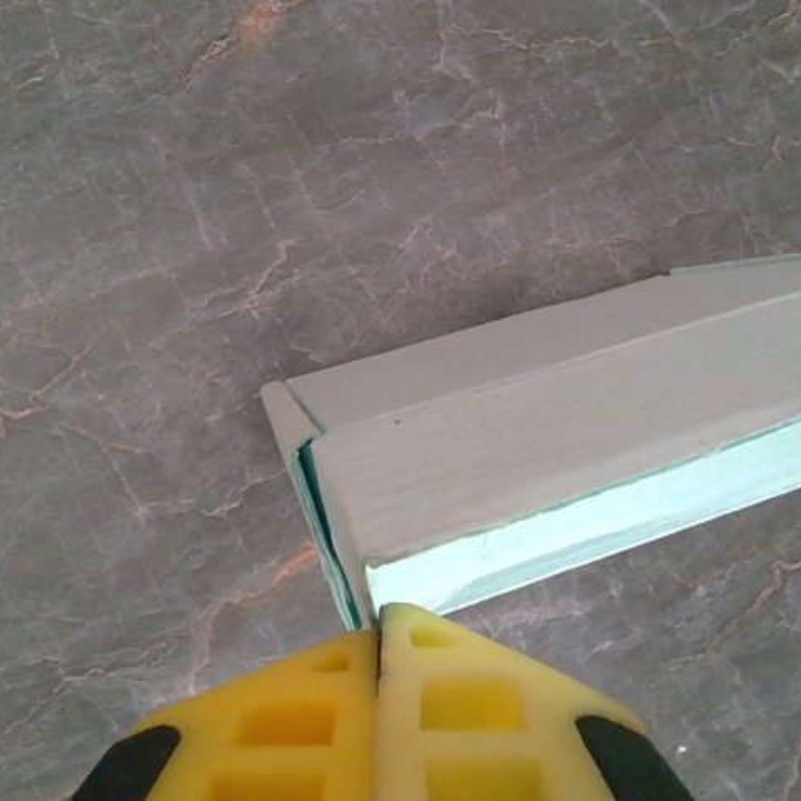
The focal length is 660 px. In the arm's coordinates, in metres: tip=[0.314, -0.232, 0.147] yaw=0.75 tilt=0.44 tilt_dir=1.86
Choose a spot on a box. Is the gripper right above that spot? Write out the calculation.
Box: at (466, 466)
Spot straight below the gripper: (362, 609)
Offset right in the picture ≈ 0.020 m
Offset up in the picture ≈ 0.021 m
Picture right, in the arm's axes = (cos(yaw), sin(yaw)) = (cos(0.75), sin(0.75)) = (0.732, 0.682)
Picture up, in the arm's axes = (-sin(yaw), cos(yaw)) = (-0.682, 0.732)
Move = offset right · picture right + offset up · picture up = 0.020 · (0.732, 0.682) + 0.021 · (-0.682, 0.732) = (0.000, 0.029) m
New position = tip + move = (0.314, -0.232) + (0.000, 0.029) = (0.314, -0.203) m
Length of the move = √(0.000² + 0.029²) = 0.029 m
Lined up (within 0.02 m)? 0.029 ≥ 0.02, so no
